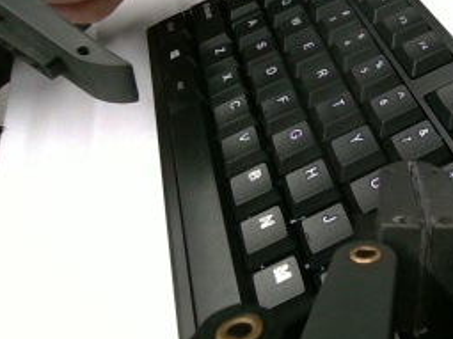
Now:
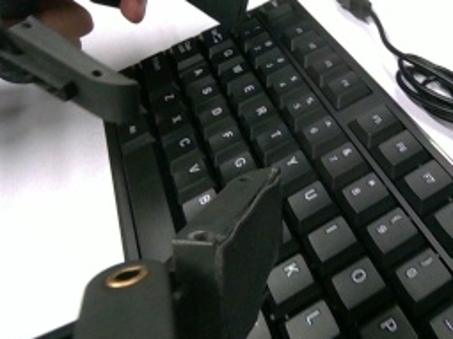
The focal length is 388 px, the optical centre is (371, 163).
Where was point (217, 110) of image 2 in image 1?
[272, 70]
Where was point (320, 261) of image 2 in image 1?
hidden
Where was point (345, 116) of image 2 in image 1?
[421, 86]
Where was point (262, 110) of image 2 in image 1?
[322, 73]
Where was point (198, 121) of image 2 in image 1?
[250, 81]
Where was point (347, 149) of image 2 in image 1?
[424, 130]
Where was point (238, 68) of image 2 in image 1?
[297, 20]
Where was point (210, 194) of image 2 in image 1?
[261, 169]
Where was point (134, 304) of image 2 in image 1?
on the gripper
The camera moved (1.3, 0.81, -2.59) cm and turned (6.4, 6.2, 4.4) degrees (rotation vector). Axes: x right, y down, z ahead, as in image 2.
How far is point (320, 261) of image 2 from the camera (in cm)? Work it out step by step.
Match in image 1: hidden, so can't triangulate
Depth by eye ~ 13.2 cm
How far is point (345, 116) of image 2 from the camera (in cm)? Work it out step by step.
Match in image 1: (421, 86)
Lens distortion: small
Corrected for the turn = (421, 86) rotated by (-6.4, -6.2, -4.4) degrees = (374, 129)
Parallax in x = 374 - 345 = 29 px
Pixels from centre = 374 - 371 = 3 px
Depth = (focal length * move right - pixels from centre * move ahead) / parallax = (388 * 1.3 - 3 * (-2.59)) / 29 = (504.4 - (-7.77)) / 29 = 512.17 / 29 = 17.7 cm
